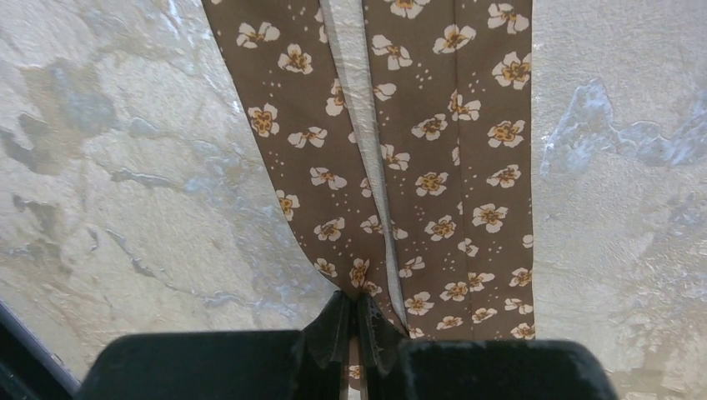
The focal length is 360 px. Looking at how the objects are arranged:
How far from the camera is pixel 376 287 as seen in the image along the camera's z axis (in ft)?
0.479

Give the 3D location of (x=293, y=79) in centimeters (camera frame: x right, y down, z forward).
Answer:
(-2.1, -3.9, 11.1)

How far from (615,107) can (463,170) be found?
52 millimetres

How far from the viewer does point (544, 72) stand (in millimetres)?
111

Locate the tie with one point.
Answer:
(434, 167)

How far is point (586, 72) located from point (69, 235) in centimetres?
19.7

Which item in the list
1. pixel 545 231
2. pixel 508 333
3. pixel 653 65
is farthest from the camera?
pixel 508 333

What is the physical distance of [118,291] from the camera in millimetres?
157

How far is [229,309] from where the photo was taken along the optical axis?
0.529ft

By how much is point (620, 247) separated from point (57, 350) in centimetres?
26.0

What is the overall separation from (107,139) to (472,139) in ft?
0.409

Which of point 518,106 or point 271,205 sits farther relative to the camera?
point 271,205

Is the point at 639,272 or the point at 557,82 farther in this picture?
the point at 639,272

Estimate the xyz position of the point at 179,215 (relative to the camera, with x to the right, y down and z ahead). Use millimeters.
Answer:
(-69, 4, 138)

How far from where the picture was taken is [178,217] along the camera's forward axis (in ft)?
0.456

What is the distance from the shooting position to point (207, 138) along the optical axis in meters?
0.124

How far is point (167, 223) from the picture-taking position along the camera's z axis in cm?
14.0

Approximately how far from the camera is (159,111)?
0.391 feet
